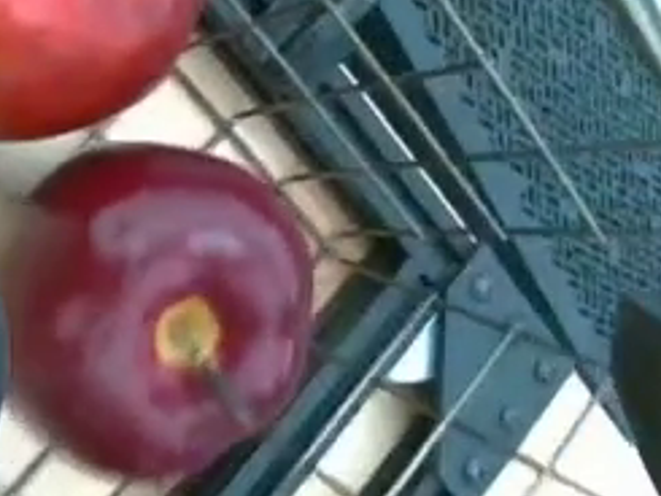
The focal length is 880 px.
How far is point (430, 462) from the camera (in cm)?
27.0
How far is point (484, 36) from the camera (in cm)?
25.5
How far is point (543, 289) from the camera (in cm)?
27.4
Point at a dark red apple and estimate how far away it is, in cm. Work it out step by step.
Position in the image: (160, 268)
Endpoints: (157, 146), (157, 475)
Size in the image = 475 - 146 = 329 px
Physical size: about 6.2 cm
Distance from the camera = focal length * physical size / size in the image = 880 * 6.2 / 329 = 16.6 cm
